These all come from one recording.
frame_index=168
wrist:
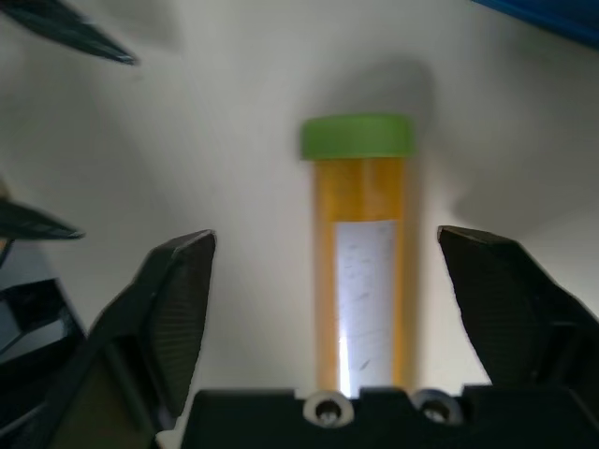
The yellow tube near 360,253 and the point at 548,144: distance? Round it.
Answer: 6 cm.
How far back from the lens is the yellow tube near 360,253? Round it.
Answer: 11 cm.
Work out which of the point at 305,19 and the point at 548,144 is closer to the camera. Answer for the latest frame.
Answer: The point at 548,144.
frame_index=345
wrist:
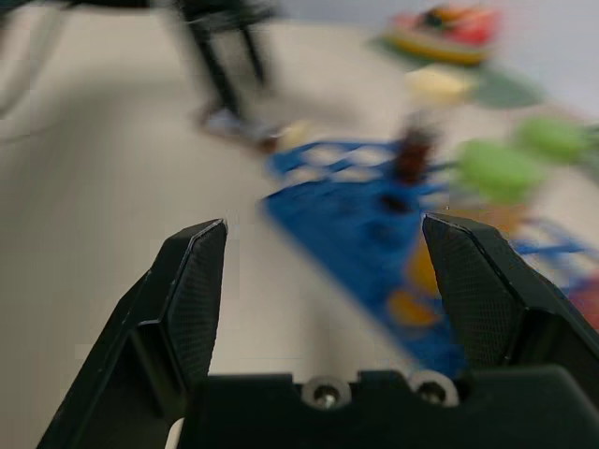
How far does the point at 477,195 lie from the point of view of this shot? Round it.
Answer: 15 cm.
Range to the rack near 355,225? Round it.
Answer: 24 cm.
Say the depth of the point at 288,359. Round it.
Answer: 19 cm.
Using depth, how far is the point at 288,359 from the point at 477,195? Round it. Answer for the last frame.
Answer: 12 cm.
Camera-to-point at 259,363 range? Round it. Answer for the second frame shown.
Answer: 19 cm.
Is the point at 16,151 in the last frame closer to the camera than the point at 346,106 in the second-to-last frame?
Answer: No.
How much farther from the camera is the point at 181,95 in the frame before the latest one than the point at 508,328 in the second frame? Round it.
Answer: 9 cm.
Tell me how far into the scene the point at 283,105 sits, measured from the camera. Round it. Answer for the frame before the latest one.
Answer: 13 cm.
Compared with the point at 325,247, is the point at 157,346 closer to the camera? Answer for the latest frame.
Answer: Yes.
